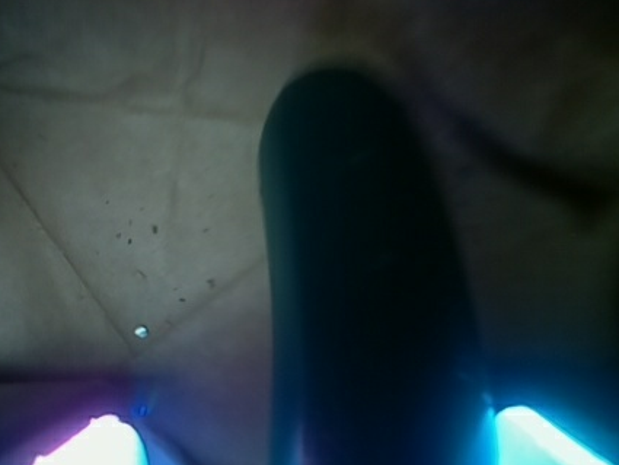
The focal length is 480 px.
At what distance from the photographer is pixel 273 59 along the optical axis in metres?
0.069

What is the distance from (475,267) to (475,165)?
15 mm

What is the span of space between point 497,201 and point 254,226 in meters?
0.035

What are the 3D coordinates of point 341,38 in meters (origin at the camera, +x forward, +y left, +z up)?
(0.066, -0.004, 0.027)

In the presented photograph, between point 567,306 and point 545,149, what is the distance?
0.93 inches

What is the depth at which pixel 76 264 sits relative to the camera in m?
0.068

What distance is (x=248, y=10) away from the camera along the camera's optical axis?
0.065 metres

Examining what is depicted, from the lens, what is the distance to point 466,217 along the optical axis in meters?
0.069

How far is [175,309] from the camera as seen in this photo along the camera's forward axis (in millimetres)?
69

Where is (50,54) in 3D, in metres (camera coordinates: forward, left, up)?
(0.066, 0.037, 0.025)

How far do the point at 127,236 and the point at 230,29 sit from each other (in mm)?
33

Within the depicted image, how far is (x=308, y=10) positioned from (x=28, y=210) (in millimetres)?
48

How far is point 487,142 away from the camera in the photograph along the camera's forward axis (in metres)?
0.067

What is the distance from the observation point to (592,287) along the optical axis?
0.070 metres

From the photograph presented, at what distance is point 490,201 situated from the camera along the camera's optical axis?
69mm

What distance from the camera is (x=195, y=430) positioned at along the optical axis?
71mm

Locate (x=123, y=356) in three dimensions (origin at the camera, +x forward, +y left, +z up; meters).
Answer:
(0.067, 0.027, -0.018)

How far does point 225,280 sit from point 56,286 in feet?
0.079
